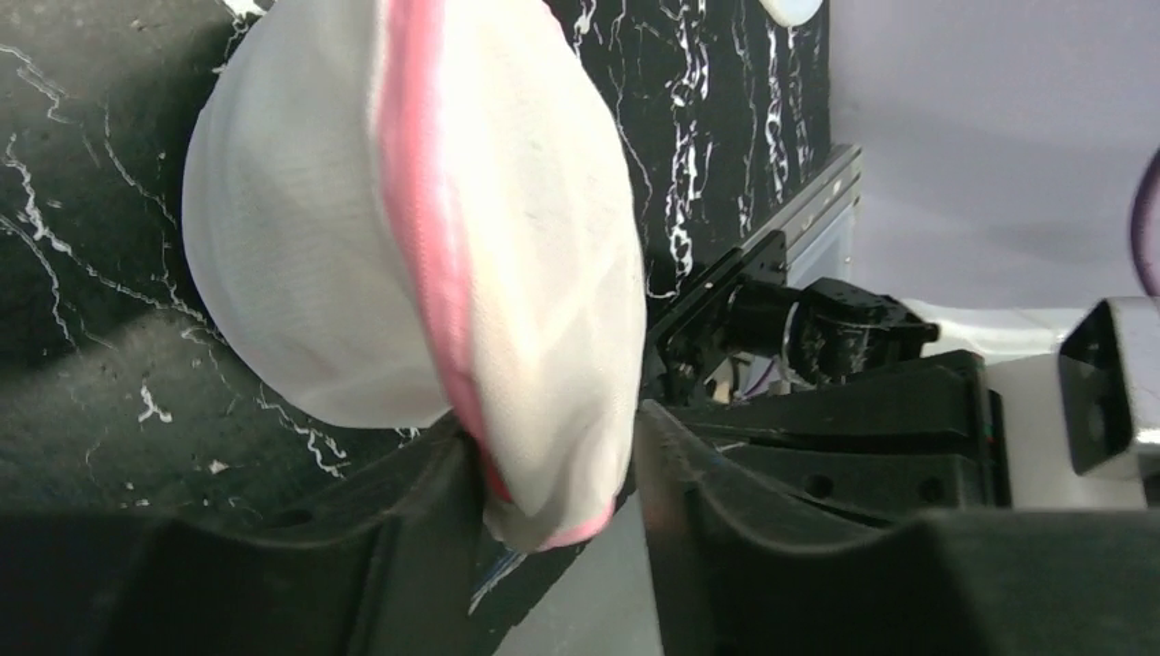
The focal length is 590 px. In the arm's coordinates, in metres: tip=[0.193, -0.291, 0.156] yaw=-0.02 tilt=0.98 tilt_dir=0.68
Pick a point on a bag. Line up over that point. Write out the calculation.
Bag: at (412, 242)
Where the gripper would land: (303, 306)
Gap right in the image ≈ -0.045 m (as if seen from straight overhead; perspective puts the point's pixel right of the landing spot)
Gap up in the image ≈ 0.047 m
Image right, in the arm's axes = (cos(yaw), sin(yaw)) = (cos(-0.02), sin(-0.02)) = (1.000, -0.020)
Image up, in the arm's axes = (-sin(yaw), cos(yaw)) = (0.020, 1.000)
Move = gap right × image right + gap up × image up = -0.045 × (1.000, -0.020) + 0.047 × (0.020, 1.000) = (-0.044, 0.048) m
Goal = tip + move = (0.193, -0.291) + (-0.044, 0.048) = (0.149, -0.243) m
Length of the move = √((-0.044)² + 0.048²) = 0.065 m
Already lined up (within 0.02 m)? 0.065 ≥ 0.02, so no
